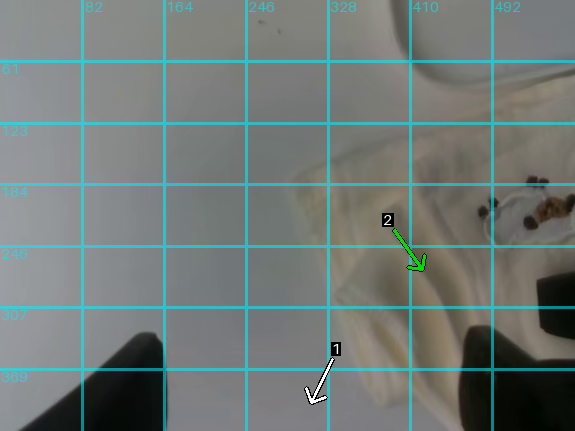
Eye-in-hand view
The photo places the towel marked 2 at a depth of 26 centimetres.
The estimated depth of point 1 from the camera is 29 centimetres.
